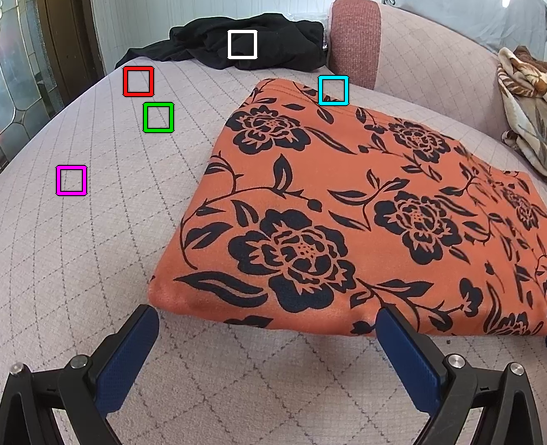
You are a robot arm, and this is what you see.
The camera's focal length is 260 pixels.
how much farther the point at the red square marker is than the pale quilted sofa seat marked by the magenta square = 171 millimetres.
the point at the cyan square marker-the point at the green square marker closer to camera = The point at the green square marker.
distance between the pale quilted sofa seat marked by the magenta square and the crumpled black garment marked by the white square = 361 millimetres.
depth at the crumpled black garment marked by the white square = 381 millimetres.
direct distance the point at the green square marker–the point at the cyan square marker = 299 millimetres.
